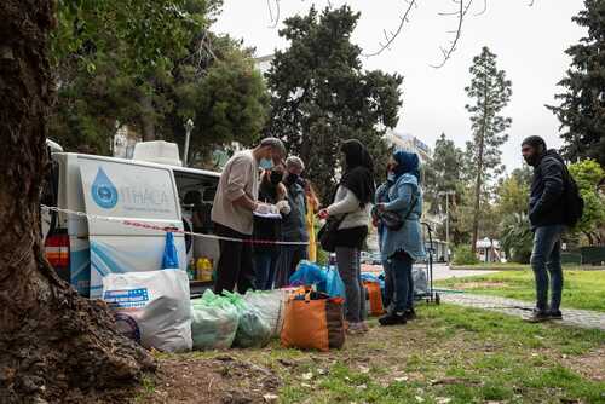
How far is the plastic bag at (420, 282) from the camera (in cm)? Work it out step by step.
Edges: (419, 266), (421, 294)
Actual span ≈ 38.4 cm
Apparent span = √((421 − 419)² + (294 − 266)²) = 28 px
Focal length ≈ 590 px
Depth = focal length × actual span ÷ apparent span = 590 × 38.4 ÷ 28 = 809.1 cm
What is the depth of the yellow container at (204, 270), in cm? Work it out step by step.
Edges: (204, 256), (204, 281)
Actual span ≈ 30.3 cm
Apparent span = 281 − 256 = 25 px
Depth = focal length × actual span ÷ apparent span = 590 × 30.3 ÷ 25 = 715.1 cm
